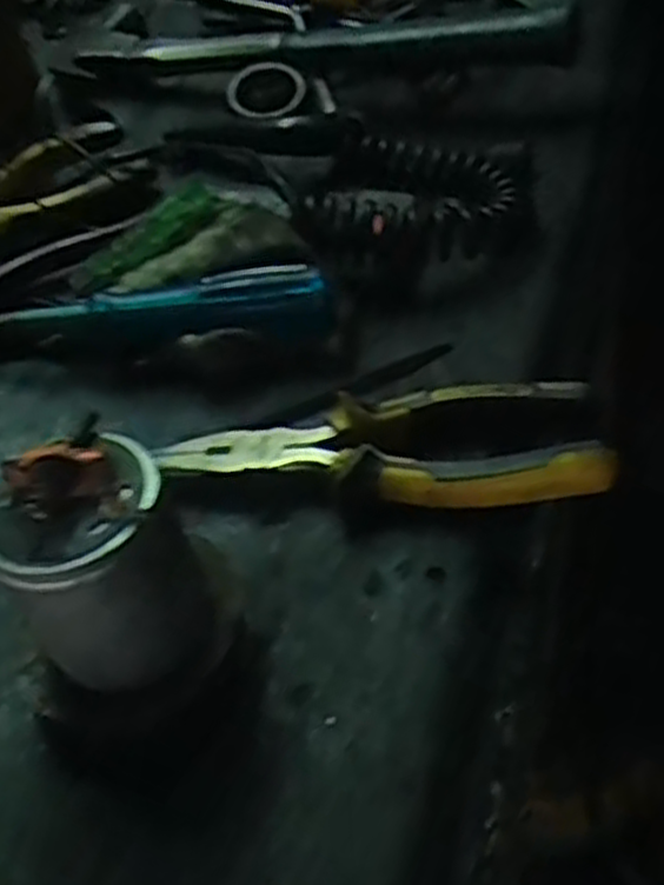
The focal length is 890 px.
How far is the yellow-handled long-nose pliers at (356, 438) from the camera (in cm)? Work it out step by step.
Edges: (153, 461), (603, 444)
Real span across the line of sight ≈ 16.9 cm
Apparent span = √((603 - 153)² + (461 - 444)²) = 450 px
Distance from the camera = focal length × real span / apparent span = 890 × 16.9 / 450 = 33.4 cm
